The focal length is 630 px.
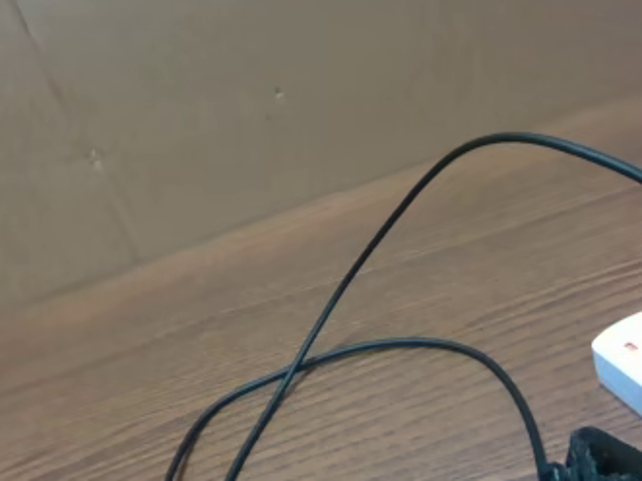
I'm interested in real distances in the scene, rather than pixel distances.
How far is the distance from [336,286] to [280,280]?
5.6cm

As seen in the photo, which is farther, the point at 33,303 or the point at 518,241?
the point at 33,303

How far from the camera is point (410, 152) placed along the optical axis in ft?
2.053

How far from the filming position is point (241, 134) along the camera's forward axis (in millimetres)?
602

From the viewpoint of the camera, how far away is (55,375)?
0.505 meters

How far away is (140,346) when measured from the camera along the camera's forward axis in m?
0.501

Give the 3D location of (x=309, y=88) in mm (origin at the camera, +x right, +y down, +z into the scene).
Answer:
(-12, -143, 591)

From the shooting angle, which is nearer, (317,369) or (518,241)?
(317,369)

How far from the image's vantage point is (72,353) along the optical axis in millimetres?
524

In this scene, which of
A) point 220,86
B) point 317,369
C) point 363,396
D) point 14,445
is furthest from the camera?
point 220,86

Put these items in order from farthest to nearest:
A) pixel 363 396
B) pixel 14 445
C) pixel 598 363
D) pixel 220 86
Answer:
pixel 220 86 > pixel 14 445 > pixel 363 396 > pixel 598 363

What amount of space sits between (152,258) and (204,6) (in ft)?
0.843

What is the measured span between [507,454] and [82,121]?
0.469 m

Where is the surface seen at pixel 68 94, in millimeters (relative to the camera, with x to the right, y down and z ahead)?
(-238, -138, 570)

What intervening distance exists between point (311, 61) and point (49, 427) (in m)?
0.382

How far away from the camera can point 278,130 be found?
1.984 feet

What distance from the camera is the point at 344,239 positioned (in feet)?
1.785

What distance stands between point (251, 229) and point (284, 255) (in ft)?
0.270

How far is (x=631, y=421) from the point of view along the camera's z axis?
306mm

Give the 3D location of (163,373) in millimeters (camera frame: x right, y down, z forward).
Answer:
(-117, 98, 458)

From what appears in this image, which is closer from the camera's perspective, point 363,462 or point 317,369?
point 363,462

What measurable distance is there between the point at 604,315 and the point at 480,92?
0.297 meters

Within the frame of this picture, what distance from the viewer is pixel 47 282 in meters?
0.648
